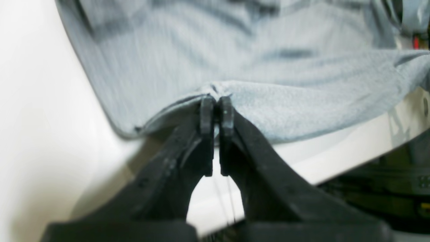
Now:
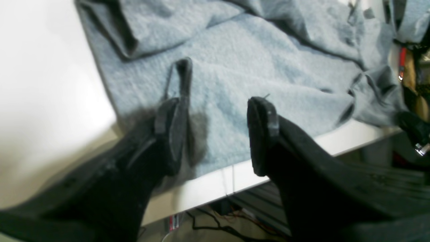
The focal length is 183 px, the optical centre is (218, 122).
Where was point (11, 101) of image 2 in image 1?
[61, 170]
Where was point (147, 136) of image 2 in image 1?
on the gripper
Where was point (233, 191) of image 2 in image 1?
[234, 216]
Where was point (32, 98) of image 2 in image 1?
[72, 166]
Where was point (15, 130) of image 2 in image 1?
[64, 189]
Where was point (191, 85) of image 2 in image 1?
hidden
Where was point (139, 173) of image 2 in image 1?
on the gripper
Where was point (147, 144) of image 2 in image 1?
on the gripper
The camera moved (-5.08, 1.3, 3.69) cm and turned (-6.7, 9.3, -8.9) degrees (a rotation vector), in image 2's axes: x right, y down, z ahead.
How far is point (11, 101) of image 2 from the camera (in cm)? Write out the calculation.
In image 1: (61, 170)
Lens distortion: too large to triangulate
Depth by eye ≈ 10.1 cm
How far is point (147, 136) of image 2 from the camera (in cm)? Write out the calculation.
In image 1: it moves with the camera, so can't triangulate
Depth by eye ≈ 7.8 cm
